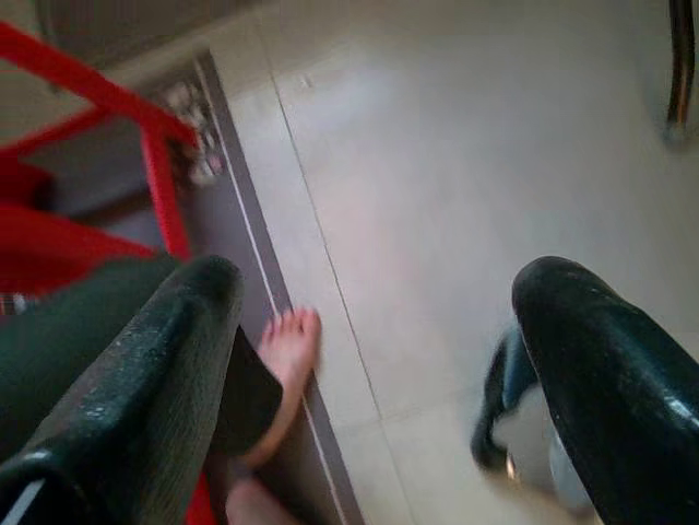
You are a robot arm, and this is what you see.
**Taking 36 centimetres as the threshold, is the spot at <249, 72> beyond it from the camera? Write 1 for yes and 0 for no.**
1

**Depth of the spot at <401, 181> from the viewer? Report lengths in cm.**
67.1

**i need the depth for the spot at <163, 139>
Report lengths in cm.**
68.3

